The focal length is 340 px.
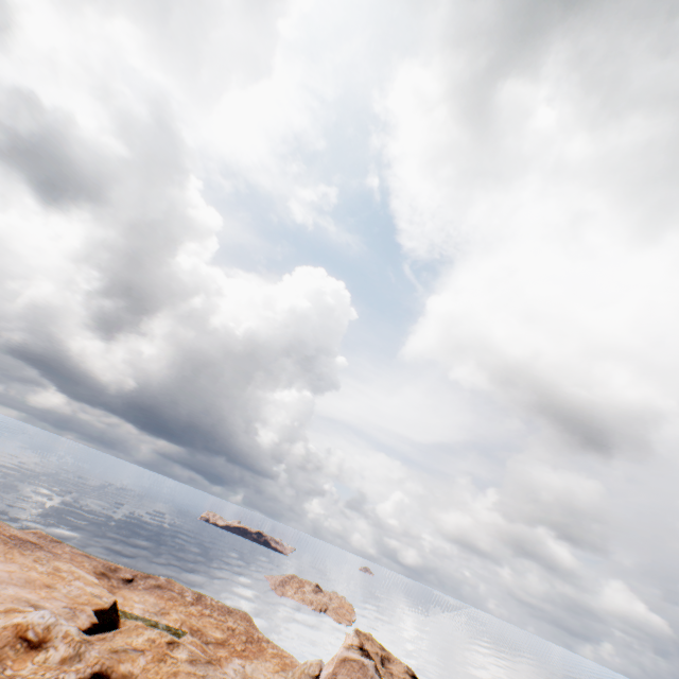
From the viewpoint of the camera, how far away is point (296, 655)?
5922 centimetres

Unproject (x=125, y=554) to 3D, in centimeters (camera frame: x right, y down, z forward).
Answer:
(-4589, 4612, 7288)

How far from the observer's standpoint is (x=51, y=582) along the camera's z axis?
86.2ft

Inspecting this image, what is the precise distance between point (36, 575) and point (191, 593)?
853 inches

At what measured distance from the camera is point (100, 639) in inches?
859

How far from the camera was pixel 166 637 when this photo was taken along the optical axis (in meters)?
23.3

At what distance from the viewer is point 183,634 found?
112ft

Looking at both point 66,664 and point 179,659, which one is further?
point 179,659

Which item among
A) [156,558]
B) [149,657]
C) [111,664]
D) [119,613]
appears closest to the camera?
[111,664]

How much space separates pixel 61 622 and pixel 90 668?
363 cm

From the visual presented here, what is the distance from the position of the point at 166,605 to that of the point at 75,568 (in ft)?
38.0

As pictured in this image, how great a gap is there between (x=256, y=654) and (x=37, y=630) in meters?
28.4

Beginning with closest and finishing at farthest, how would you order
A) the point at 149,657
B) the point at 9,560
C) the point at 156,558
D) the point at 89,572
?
1. the point at 149,657
2. the point at 9,560
3. the point at 89,572
4. the point at 156,558

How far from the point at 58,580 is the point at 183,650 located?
12.7m

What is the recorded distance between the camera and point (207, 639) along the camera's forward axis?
3581cm

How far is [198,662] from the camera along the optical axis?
891 inches

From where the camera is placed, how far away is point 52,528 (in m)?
69.5

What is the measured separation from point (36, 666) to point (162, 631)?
818 cm

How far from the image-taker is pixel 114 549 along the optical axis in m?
73.1

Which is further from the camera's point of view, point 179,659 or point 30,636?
point 179,659

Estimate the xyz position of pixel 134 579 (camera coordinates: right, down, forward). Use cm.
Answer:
(-2339, 2738, 3869)

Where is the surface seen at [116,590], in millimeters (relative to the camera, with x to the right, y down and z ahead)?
(-23044, 25890, 35031)

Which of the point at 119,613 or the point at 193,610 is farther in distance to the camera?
the point at 193,610
